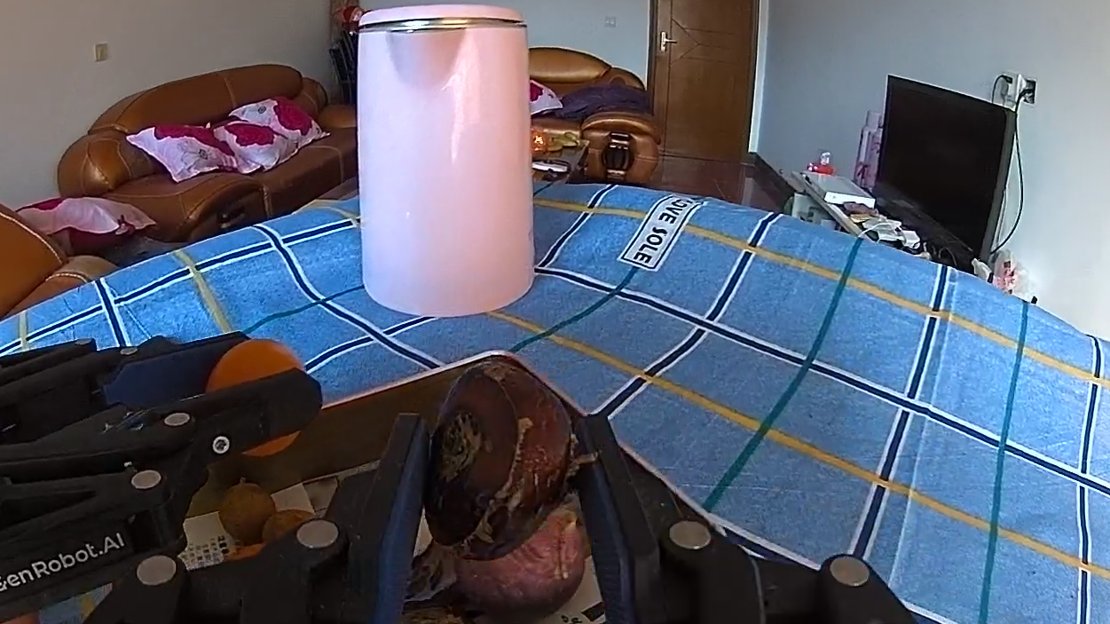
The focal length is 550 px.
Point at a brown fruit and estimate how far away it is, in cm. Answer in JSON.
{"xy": [247, 505], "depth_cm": 19.8}
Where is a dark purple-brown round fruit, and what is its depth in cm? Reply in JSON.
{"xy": [502, 437], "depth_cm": 10.0}
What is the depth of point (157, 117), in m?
2.143
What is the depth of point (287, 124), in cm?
270.9
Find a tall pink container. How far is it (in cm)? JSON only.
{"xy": [444, 76], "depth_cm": 32.3}
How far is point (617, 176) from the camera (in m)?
3.150
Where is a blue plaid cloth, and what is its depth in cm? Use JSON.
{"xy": [838, 392], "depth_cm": 29.0}
